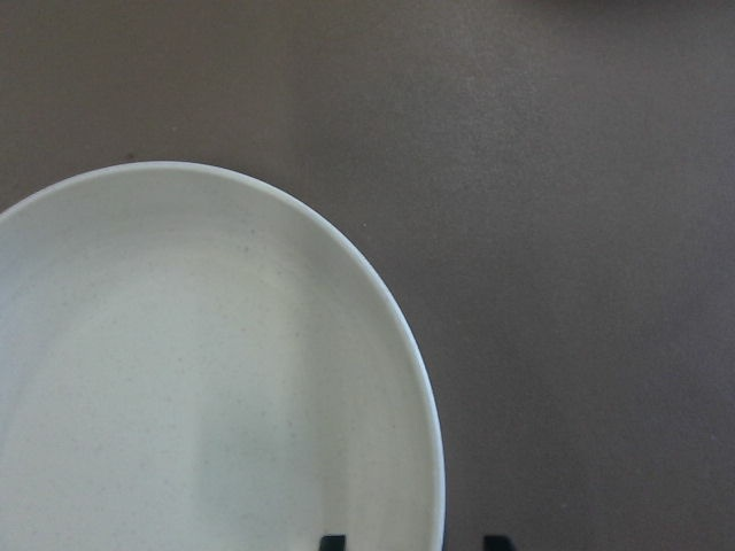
How far are the spot at pixel x=594, y=390 and the spot at pixel x=631, y=158 from each other (centimetres)? Answer in JSON. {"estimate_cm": 7.7}
I need to know which of the spot at pixel x=432, y=332 and the spot at pixel x=54, y=162 is farther from the camera. Answer in JSON. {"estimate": "spot at pixel x=54, y=162"}
distance from camera to the spot at pixel x=550, y=466 (centimetres)? Answer in JSON. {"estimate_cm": 15.8}
Judging from the image, how far is the spot at pixel x=54, y=162 from the spot at pixel x=550, y=466 (centimetres)? Answer in JSON. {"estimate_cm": 22.1}
Give me the depth of the spot at pixel x=631, y=158. Use centimetres. Answer in JSON. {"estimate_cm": 17.5}
